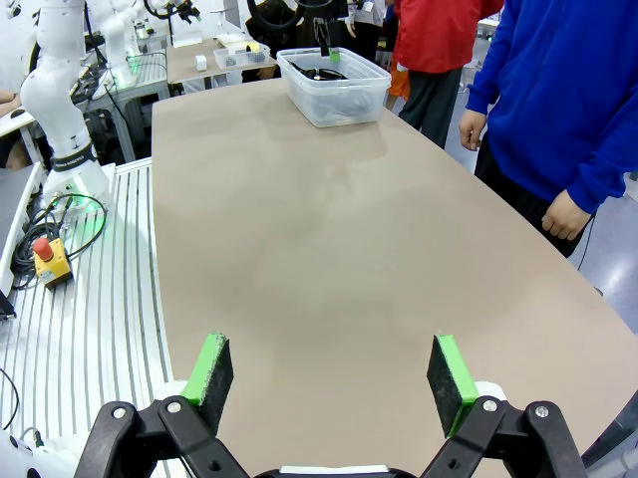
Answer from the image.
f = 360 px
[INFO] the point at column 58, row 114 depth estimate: 64.5 centimetres
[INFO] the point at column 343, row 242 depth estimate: 52.2 centimetres
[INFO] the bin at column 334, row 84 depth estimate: 71.6 centimetres
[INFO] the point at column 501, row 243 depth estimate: 52.4 centimetres
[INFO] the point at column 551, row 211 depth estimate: 65.7 centimetres
